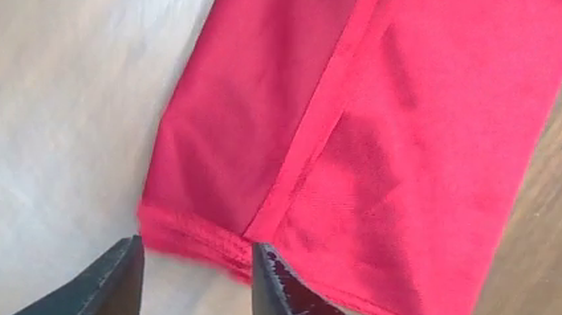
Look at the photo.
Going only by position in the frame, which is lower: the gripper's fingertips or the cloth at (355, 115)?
the gripper's fingertips

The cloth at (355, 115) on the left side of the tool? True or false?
false

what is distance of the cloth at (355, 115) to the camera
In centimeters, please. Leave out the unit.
23.3

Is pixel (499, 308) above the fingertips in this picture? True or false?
false

